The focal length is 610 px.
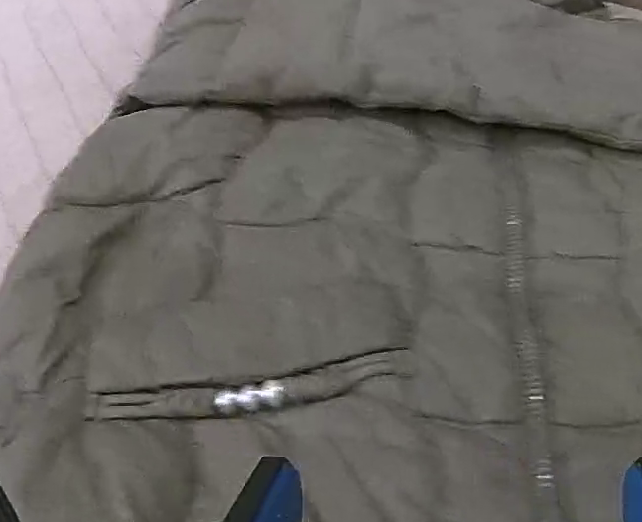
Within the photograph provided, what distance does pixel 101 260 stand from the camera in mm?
290

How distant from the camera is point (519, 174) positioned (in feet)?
1.142

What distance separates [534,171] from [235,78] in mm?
189

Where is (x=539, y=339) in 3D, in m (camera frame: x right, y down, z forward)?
(0.099, 0.036, 0.264)

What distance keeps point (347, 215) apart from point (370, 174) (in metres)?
0.036

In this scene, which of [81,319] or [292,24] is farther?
[292,24]

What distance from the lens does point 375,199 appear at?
321 millimetres

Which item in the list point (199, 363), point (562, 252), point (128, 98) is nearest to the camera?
point (199, 363)

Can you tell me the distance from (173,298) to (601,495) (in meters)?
0.206

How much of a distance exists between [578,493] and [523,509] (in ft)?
0.083

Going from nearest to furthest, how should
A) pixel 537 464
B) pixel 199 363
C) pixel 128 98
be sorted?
pixel 537 464 < pixel 199 363 < pixel 128 98

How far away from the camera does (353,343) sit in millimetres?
259

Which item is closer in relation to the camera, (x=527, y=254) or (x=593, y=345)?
(x=593, y=345)

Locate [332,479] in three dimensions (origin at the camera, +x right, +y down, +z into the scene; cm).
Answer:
(0.2, 8.2, 22.0)

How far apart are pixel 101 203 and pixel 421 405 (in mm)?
192

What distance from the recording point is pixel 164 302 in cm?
27.7

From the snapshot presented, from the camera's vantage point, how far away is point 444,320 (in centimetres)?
27.0

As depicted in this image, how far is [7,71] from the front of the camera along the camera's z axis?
44.4cm

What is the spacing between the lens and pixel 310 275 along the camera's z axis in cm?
28.5

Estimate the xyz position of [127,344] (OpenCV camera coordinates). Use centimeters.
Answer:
(-8.8, 3.5, 26.3)

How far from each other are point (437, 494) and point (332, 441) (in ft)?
0.148

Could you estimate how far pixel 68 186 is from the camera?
308 millimetres
